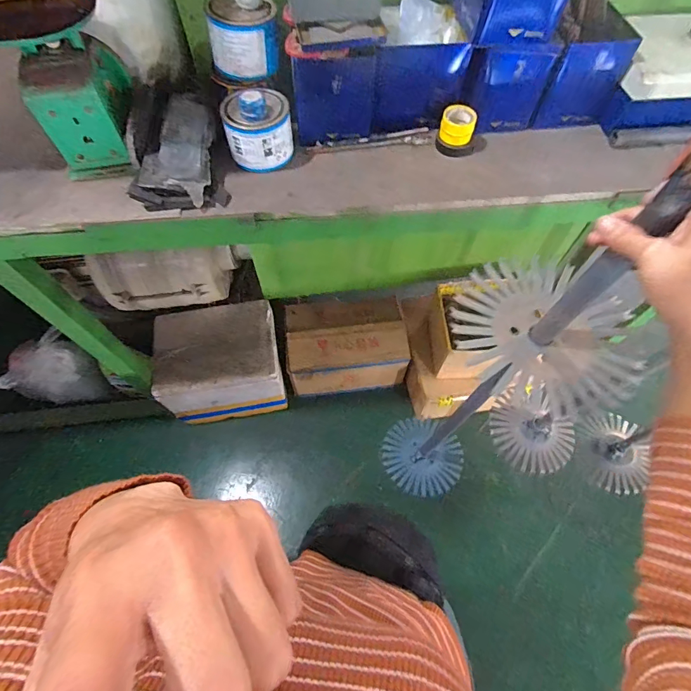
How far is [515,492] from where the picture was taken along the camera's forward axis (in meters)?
1.410

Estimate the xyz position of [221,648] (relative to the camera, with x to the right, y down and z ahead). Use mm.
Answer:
(-32, 77, 102)

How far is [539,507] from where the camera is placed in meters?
1.374

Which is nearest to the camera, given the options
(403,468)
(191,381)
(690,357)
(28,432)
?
(690,357)

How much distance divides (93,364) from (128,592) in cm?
155.2

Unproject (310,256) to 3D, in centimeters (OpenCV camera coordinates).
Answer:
(-11.4, -29.5, 131.6)

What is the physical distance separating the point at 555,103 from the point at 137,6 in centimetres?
72.9

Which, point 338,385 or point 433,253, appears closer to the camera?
point 433,253

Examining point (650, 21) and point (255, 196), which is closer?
point (255, 196)

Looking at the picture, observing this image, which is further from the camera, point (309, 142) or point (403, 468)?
point (403, 468)

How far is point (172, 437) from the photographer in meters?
1.550

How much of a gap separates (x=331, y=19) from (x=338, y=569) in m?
0.760

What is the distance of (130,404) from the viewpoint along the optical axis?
59.57 inches

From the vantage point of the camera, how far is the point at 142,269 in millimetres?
1193

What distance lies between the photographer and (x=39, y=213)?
636mm

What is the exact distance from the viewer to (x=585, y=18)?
0.687 metres

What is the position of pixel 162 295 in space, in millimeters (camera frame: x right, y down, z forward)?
(-576, -159, 1253)

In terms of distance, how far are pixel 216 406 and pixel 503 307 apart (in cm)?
119.2

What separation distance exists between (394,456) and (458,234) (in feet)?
2.372

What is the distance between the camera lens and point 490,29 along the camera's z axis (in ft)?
1.938

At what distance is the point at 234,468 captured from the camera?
58.93 inches

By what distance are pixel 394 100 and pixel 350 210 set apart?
20.9 centimetres

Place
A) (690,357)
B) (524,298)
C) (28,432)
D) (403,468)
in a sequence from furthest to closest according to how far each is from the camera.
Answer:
1. (28,432)
2. (403,468)
3. (524,298)
4. (690,357)
